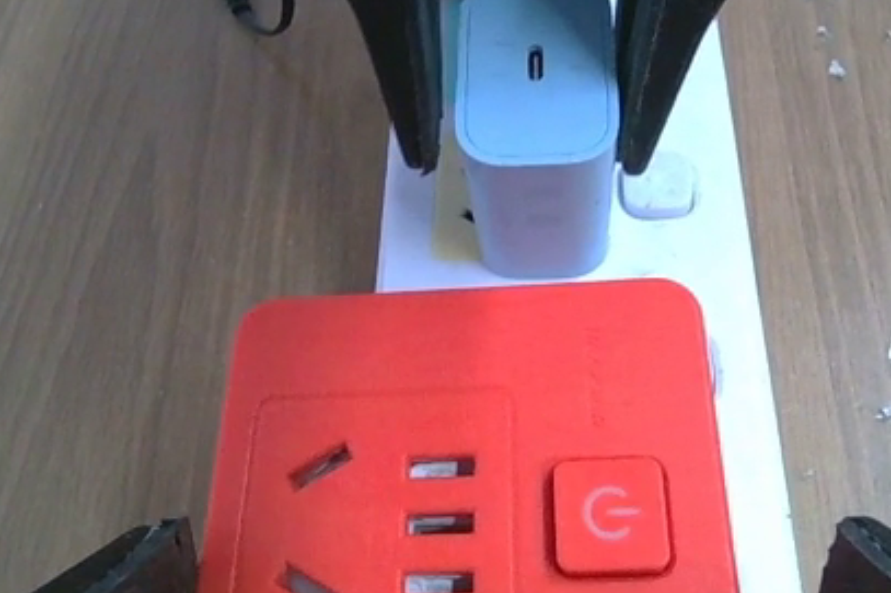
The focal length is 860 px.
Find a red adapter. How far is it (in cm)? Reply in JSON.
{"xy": [469, 565], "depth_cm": 9.2}
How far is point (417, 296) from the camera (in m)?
0.11
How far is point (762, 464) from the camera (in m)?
0.15
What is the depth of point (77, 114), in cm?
24.8
